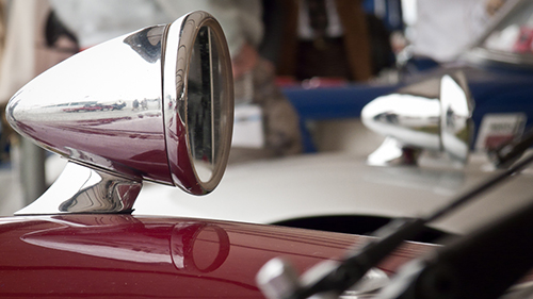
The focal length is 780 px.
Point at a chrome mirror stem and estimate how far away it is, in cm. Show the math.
Position in the image: (85, 193)
Opposite edges: (15, 213), (141, 186)
Size in pixels = √((141 - 15)² + (213 - 186)²) = 129 px
Physical size ≈ 8.0 cm
Depth = focal length × physical size / size in pixels = 780 × 8.0 / 129 = 48.4 cm
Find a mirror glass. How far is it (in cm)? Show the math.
Position in the image: (206, 103)
Opposite edges: (204, 181), (206, 26)
Size in pixels = √((206 - 204)² + (181 - 26)²) = 155 px
Physical size ≈ 10.1 cm
Depth = focal length × physical size / size in pixels = 780 × 10.1 / 155 = 50.8 cm
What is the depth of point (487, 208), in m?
0.67
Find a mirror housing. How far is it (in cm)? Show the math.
Position in the image: (136, 110)
Opposite edges: (23, 135), (232, 84)
Size in pixels = √((232 - 23)² + (135 - 84)²) = 215 px
Physical size ≈ 12.5 cm
Depth = focal length × physical size / size in pixels = 780 × 12.5 / 215 = 45.3 cm
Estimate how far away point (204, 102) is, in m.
0.51
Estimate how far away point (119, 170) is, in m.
0.47
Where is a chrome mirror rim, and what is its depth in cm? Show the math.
Position in the image: (181, 99)
Opposite edges: (190, 14), (196, 193)
Size in pixels = √((196 - 190)² + (193 - 14)²) = 179 px
Physical size ≈ 10.0 cm
Depth = focal length × physical size / size in pixels = 780 × 10.0 / 179 = 43.6 cm
